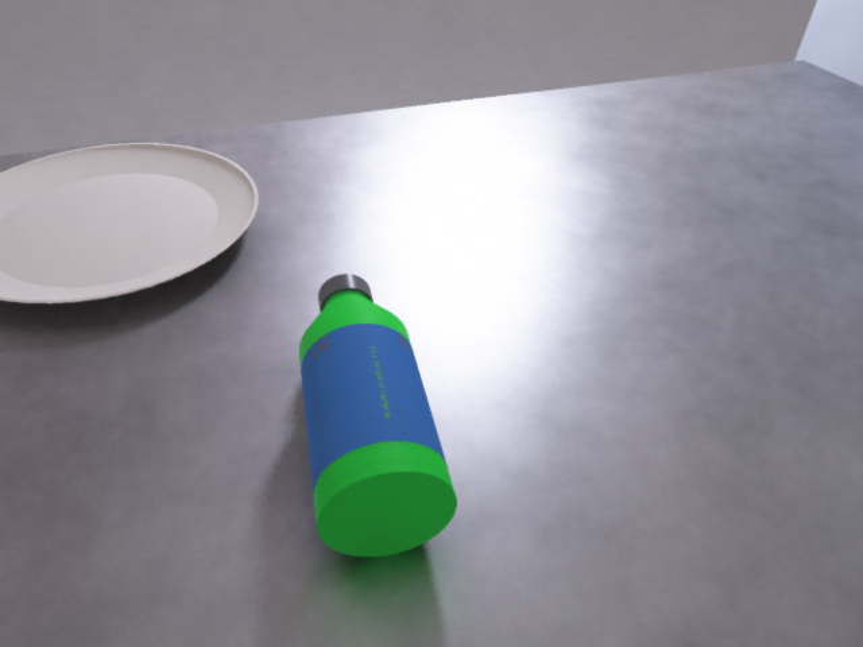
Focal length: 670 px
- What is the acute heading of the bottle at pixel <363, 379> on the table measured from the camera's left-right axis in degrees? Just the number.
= 78
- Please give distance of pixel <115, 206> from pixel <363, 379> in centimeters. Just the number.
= 30.6
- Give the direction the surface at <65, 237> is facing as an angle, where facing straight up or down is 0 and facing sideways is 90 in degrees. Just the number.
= 0
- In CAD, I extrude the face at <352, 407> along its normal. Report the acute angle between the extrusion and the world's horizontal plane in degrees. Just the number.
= 72
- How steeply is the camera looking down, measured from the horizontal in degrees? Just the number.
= 40
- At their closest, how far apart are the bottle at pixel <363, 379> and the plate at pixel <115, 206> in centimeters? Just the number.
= 9.3
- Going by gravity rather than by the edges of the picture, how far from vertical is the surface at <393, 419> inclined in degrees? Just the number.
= 76
